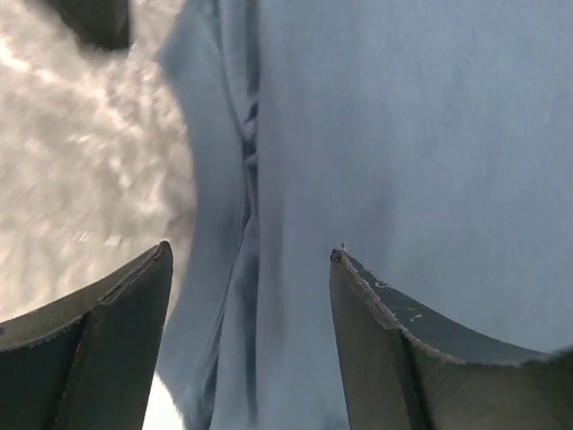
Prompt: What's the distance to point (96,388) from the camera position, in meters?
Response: roughly 0.086 m

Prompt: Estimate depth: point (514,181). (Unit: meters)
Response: roughly 0.260 m

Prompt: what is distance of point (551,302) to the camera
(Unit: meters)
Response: roughly 0.263 m

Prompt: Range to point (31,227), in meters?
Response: roughly 0.222 m

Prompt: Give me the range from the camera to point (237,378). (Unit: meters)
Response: roughly 0.230 m

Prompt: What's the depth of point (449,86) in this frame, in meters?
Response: roughly 0.258 m

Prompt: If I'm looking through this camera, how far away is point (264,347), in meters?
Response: roughly 0.231 m

